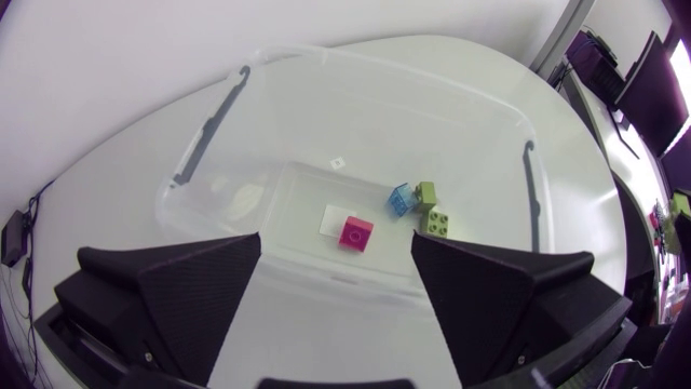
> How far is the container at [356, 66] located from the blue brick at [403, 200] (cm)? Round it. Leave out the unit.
17
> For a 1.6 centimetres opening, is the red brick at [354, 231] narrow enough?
No
